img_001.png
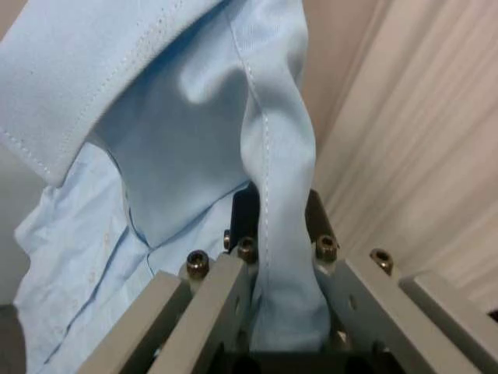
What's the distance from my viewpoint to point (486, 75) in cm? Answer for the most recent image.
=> About 45.8 centimeters
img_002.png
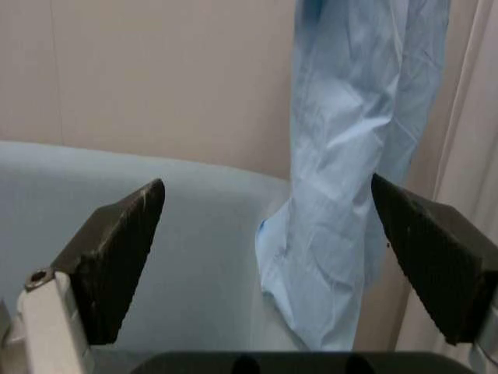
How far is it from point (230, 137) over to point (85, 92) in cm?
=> About 40.7 centimeters
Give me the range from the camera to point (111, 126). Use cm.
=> About 69.9 centimeters
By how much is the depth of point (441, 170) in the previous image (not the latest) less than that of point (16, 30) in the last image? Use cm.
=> 12.4 centimeters
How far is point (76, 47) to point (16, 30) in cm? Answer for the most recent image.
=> About 14.4 centimeters
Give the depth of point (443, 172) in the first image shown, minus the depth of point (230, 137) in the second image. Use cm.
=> -18.7 centimeters
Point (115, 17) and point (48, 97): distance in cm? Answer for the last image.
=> About 25.4 centimeters
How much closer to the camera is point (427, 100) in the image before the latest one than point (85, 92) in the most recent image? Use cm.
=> 15.2 centimeters
